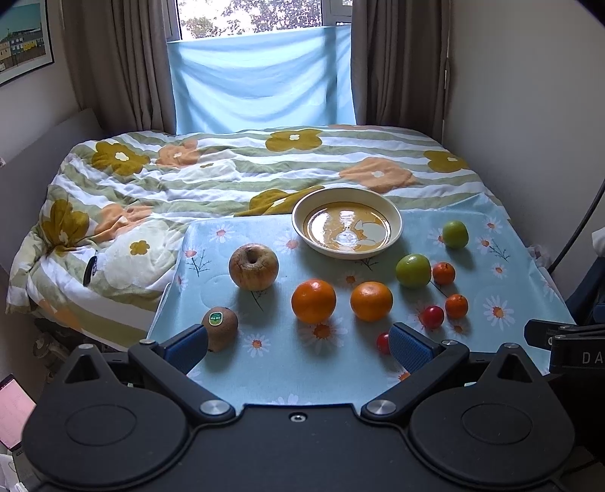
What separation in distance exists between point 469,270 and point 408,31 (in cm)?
142.6

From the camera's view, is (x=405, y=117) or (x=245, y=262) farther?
(x=405, y=117)

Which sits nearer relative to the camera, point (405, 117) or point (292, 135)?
point (292, 135)

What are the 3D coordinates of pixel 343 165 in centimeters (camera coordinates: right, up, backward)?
(18.1, 39.0, -107.8)

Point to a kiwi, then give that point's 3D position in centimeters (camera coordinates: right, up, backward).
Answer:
[220, 327], at (-10.0, -8.4, -34.8)

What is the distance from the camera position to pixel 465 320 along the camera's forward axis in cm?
36.4

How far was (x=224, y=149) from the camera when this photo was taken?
1.210 metres

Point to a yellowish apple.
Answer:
(253, 267)

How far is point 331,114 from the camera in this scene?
160.6 centimetres

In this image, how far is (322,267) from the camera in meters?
0.457

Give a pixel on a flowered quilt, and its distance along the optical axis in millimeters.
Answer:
[189, 178], 1082 millimeters

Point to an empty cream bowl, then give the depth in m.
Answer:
(393, 223), 0.496 m

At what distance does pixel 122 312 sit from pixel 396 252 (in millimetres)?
742

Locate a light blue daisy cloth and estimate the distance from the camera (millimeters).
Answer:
[265,363], 346 millimeters

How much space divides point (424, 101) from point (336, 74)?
0.551 m

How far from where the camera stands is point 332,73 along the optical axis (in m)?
1.417

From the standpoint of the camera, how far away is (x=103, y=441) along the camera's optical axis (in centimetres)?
4.1

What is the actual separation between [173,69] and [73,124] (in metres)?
0.683

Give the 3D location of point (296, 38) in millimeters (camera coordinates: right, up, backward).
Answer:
(-11, 1294, -1249)

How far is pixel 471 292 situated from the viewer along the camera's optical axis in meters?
0.398

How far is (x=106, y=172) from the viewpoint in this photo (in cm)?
101.5

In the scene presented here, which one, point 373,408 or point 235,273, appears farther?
point 235,273
